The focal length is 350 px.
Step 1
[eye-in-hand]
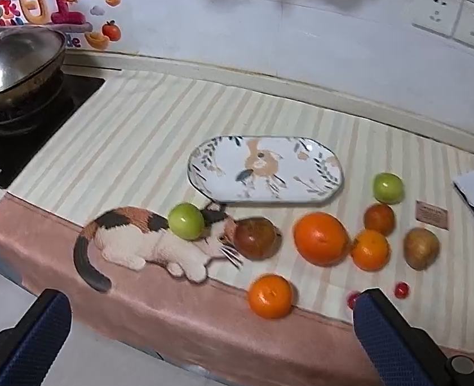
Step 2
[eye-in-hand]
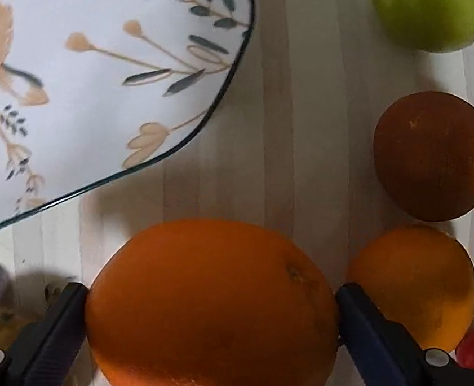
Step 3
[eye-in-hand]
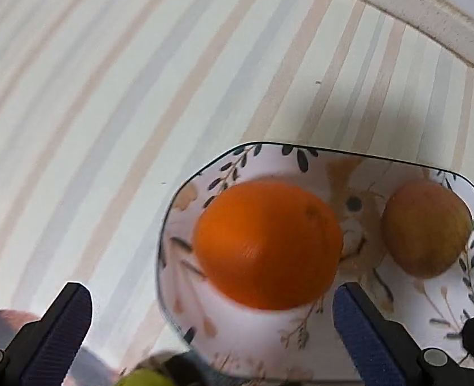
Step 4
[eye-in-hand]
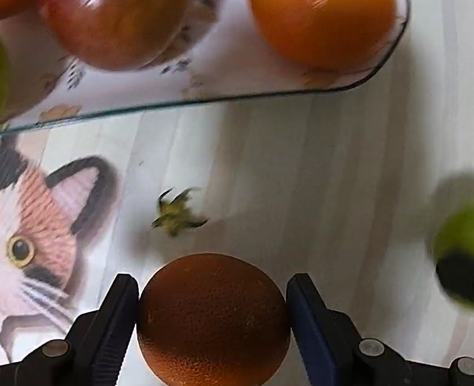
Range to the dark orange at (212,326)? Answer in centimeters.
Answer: 9.0 cm
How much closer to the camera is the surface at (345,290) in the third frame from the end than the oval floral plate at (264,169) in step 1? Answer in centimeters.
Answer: 53.3 cm
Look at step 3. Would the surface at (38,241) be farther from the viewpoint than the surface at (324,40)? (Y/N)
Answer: N
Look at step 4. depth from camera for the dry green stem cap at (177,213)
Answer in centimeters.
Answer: 15.4 cm
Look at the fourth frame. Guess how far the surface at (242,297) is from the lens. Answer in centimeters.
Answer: 9.7 cm
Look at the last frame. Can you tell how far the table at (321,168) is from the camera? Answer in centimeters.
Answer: 16.3 cm
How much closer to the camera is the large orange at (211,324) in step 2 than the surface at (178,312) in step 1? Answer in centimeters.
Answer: 38.8 cm
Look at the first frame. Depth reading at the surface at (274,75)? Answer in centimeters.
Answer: 76.6 cm
